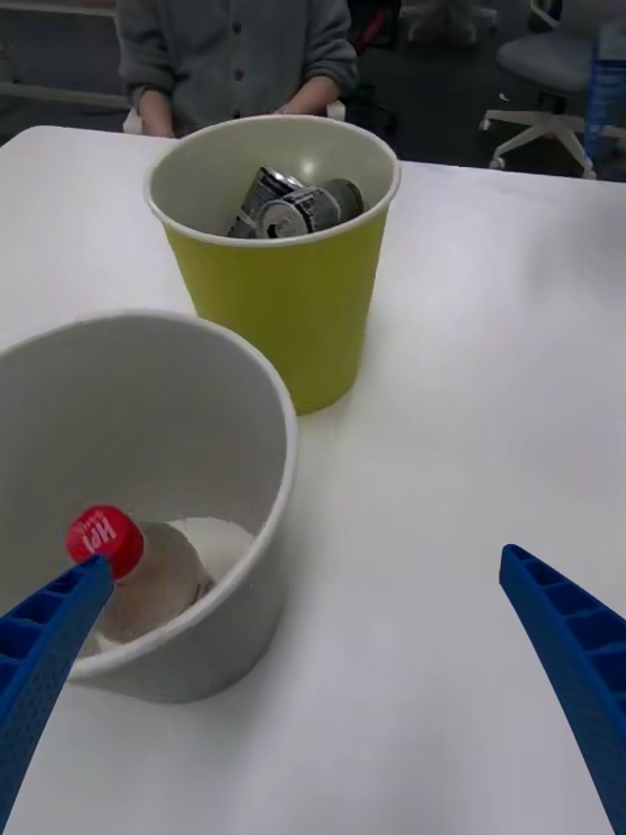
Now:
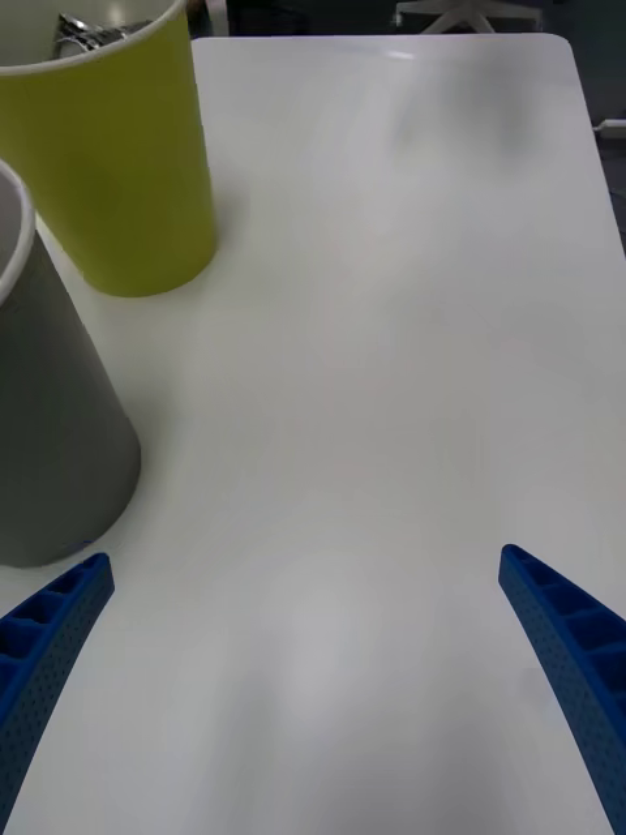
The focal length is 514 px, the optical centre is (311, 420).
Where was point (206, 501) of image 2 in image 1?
[350, 651]
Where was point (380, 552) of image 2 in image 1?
[533, 740]
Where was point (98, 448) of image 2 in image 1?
[273, 601]
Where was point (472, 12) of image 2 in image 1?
[561, 128]
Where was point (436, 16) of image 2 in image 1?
[525, 126]
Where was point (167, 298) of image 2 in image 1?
[309, 420]
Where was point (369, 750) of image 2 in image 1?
out of view
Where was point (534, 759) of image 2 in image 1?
out of view
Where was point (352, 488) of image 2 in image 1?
[501, 660]
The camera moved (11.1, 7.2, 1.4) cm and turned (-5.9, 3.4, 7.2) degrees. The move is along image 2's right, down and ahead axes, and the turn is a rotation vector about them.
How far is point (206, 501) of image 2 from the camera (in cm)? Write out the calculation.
Same point in image 1: (350, 651)
Lens distortion: small
Without the rotation = (350, 651) rotated by (5.9, -3.4, -7.2) degrees = (343, 585)
Disparity in x = 343 - 206 = 137 px
Pixels from centre = 343 - 311 = 32 px
Depth = (focal length · move right - pixels from centre · move ahead) / disparity = (514 · 11.1 - 32 · 1.4) / 137 = (5705.4 - 44.8) / 137 = 5660.6 / 137 = 41.3 cm
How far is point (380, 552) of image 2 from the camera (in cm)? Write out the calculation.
Same point in image 1: (533, 740)
Lens distortion: small
Without the rotation = (533, 740) rotated by (5.9, -3.4, -7.2) degrees = (519, 639)
Disparity in x = 519 - 380 = 139 px
Pixels from centre = 519 - 311 = 208 px
Depth = (focal length · move right - pixels from centre · move ahead) / disparity = (514 · 11.1 - 208 · 1.4) / 139 = (5705.4 - 291.2) / 139 = 5414.2 / 139 = 39.0 cm
